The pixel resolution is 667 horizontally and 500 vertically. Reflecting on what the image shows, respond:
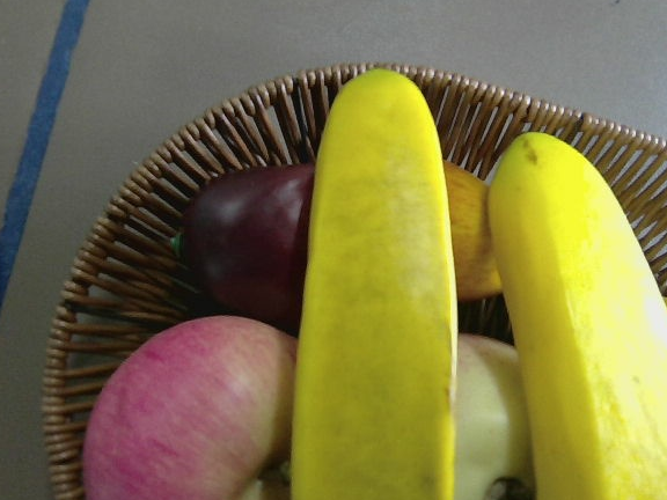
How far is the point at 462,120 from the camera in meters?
0.21

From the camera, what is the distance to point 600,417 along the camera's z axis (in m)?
0.13

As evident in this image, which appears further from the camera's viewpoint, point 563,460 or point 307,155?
point 307,155

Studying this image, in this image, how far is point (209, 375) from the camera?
0.458ft

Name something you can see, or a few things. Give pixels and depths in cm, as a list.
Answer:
- dark fruit [250, 243]: 16.6 cm
- pink apple [185, 427]: 13.5 cm
- banana [375, 324]: 12.4 cm

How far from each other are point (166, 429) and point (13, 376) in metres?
0.12

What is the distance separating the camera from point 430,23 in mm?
249

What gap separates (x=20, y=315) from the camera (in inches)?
8.57

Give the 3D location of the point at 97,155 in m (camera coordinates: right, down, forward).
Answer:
(-0.101, -0.040, 0.228)

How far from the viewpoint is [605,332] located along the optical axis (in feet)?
0.43

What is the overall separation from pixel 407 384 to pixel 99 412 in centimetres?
8.7

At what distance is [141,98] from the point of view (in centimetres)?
23.2

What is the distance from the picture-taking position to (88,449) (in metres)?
0.15

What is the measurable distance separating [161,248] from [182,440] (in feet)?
0.28

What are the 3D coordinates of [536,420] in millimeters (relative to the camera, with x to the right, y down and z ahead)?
(52, 44, 139)

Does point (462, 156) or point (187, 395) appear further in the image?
point (462, 156)

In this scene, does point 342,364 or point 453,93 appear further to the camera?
point 453,93
